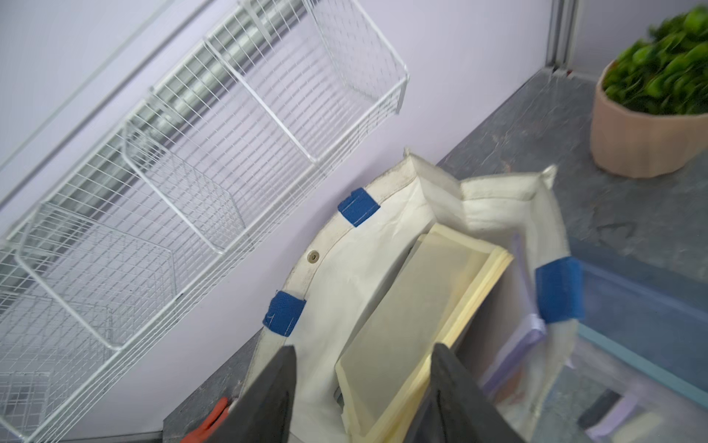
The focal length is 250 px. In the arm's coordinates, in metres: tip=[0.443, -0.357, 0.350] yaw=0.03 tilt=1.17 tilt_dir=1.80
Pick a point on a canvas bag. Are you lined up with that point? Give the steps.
Canvas bag: pixel (343, 274)
Spot straight below the gripper: (464, 402)
Gap right in the image: about -0.098 m
Gap up in the image: about 0.125 m
Image right, in the arm's axes = (cos(yaw), sin(yaw)) = (cos(0.03), sin(0.03)) = (1.000, 0.030)
Image up, in the arm's axes = (-sin(yaw), cos(yaw)) = (-0.030, 1.000)
Move = gap right * image right + gap up * image up = -0.098 * (1.000, 0.030) + 0.125 * (-0.030, 1.000) = (-0.102, 0.122) m
Target = tip + move = (0.443, -0.357) + (-0.102, 0.122) = (0.341, -0.235) m
Distance to move = sqrt((-0.102)^2 + 0.122^2) = 0.159 m
Lined up (within 0.02 m)? 0.159 >= 0.02, so no
